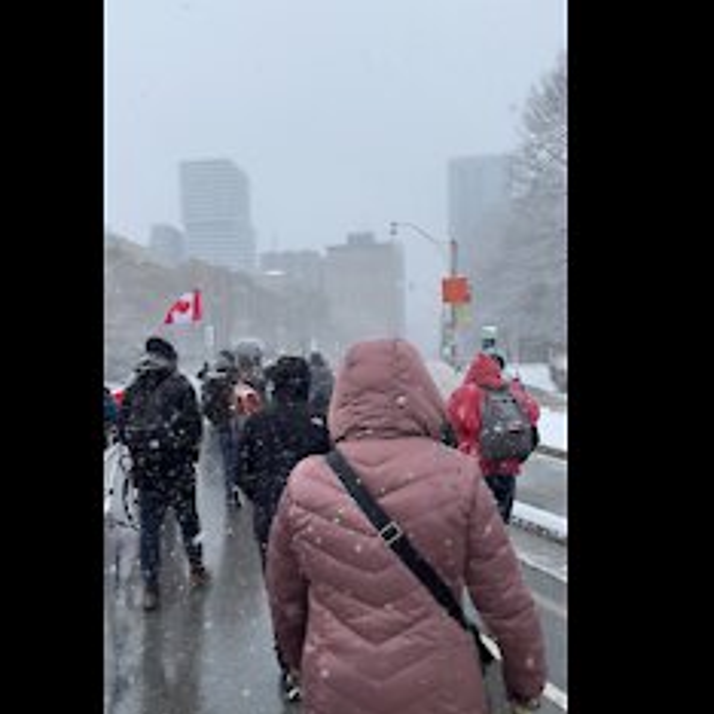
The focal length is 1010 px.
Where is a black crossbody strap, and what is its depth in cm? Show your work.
Pixel: (395, 538)
Edge pixels: (328, 453), (468, 627)
Size in pixels = √((468 - 328)² + (627 - 453)²) = 223 px
True size ≈ 65.8 cm
Depth = focal length · true size / size in pixels = 1010 · 65.8 / 223 = 298.0 cm
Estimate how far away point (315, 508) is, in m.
3.015
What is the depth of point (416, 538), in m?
2.965
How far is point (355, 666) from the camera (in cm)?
299.1
